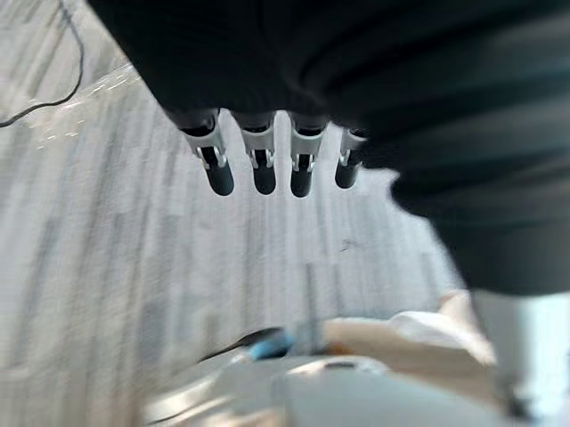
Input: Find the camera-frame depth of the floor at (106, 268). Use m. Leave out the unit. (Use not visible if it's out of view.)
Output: 0.536
